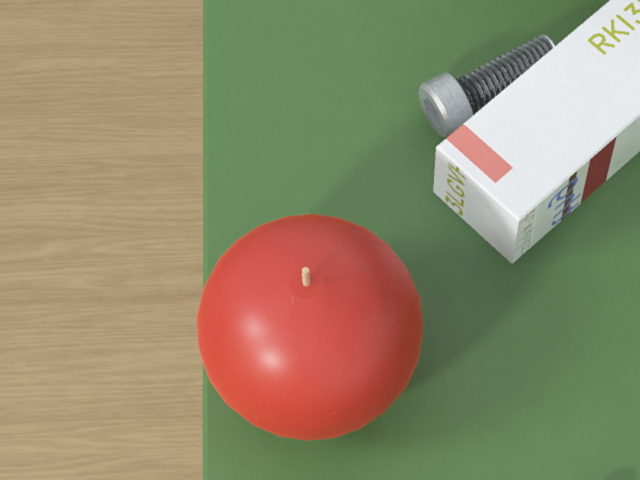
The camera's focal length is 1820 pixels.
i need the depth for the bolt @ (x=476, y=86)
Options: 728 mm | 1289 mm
728 mm
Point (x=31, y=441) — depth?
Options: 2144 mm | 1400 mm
1400 mm
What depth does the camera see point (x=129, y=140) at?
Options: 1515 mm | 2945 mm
1515 mm
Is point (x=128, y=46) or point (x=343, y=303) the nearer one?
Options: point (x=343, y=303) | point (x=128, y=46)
point (x=343, y=303)
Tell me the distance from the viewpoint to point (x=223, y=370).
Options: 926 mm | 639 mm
639 mm
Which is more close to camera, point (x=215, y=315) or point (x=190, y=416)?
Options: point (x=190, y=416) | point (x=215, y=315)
point (x=215, y=315)
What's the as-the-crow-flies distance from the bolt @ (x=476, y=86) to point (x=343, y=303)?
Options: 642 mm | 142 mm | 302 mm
142 mm
